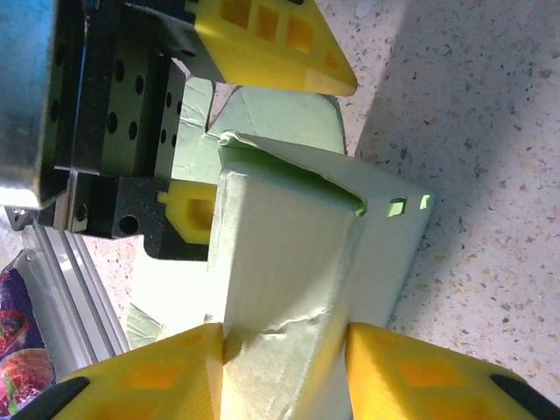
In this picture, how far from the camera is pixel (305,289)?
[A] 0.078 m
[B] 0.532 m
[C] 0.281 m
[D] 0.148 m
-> A
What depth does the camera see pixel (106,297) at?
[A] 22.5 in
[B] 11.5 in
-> B
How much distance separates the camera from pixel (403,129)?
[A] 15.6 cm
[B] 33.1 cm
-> A
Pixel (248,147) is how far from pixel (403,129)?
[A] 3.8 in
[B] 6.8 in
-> A
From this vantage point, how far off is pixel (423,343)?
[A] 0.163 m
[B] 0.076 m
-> B
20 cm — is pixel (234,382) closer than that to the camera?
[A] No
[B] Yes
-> B
